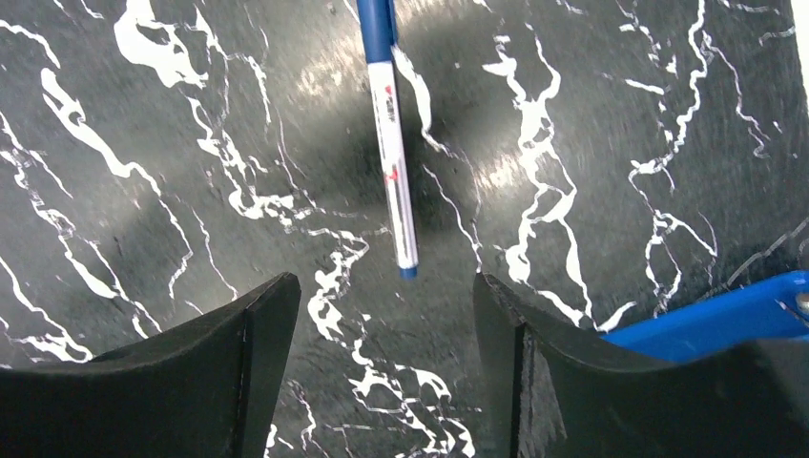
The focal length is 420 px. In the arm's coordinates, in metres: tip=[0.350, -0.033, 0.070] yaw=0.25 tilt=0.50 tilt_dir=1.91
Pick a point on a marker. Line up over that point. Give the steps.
Marker: at (391, 162)
Going straight down, the gripper lands at: (392, 230)
Error right in the image ≈ 0.000 m
Error up in the image ≈ 0.033 m
Image right, in the arm's axes = (cos(yaw), sin(yaw)) = (cos(0.25), sin(0.25)) = (0.969, 0.247)
Image up, in the arm's axes = (-sin(yaw), cos(yaw)) = (-0.247, 0.969)
Move = error right × image right + error up × image up = 0.000 × (0.969, 0.247) + 0.033 × (-0.247, 0.969) = (-0.008, 0.032) m
New position = tip + move = (0.350, -0.033) + (-0.008, 0.032) = (0.342, -0.001) m
Distance to move = √((-0.008)² + 0.032²) = 0.033 m
Already lined up (within 0.02 m)? 0.033 ≥ 0.02, so no
